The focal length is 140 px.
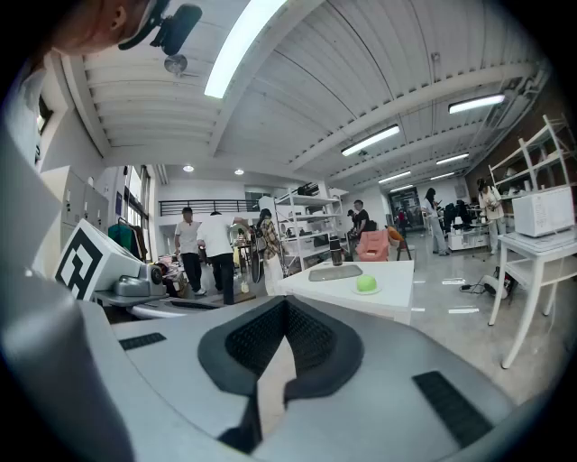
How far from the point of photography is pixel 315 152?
2709 mm

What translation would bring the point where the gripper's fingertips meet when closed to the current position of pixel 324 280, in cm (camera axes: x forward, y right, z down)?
(72.5, 24.5, 27.9)

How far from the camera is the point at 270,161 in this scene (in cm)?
310.1

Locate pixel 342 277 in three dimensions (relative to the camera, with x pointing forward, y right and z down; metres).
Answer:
(0.803, 0.349, 0.310)

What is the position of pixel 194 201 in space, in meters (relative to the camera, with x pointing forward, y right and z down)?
(6.724, -5.218, -1.520)

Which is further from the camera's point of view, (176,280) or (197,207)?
(197,207)

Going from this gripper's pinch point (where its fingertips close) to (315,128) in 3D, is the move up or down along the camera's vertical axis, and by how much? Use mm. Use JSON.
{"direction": "up", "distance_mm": 1924}

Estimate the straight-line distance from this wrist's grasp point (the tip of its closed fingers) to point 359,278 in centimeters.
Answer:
64.7

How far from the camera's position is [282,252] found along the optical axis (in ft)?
10.07

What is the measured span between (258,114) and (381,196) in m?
5.83

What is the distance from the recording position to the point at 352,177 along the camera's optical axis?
4898 mm

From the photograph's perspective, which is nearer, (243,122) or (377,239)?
(243,122)

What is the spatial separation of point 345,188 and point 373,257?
13.177 ft

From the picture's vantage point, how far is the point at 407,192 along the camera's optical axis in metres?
4.72

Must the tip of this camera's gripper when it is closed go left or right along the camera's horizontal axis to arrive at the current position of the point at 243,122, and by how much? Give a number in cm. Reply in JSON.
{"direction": "left", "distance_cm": 69.1}

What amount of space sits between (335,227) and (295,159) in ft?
6.81

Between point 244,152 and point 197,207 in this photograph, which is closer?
point 244,152

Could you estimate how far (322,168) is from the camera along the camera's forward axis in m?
3.96

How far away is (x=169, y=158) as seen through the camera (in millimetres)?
1795

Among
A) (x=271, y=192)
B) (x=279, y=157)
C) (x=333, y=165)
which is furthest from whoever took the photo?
(x=271, y=192)

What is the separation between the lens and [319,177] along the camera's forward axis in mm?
4271

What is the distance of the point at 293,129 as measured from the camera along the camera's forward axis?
7.115ft

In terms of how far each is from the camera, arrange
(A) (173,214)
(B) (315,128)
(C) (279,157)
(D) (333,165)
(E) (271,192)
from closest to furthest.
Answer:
(B) (315,128)
(C) (279,157)
(D) (333,165)
(A) (173,214)
(E) (271,192)

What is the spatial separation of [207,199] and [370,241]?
26.443 feet

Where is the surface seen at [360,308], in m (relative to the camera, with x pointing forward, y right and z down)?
(0.505, 0.319, 0.348)

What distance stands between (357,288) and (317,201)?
3.18 meters

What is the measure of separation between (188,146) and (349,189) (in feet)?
19.36
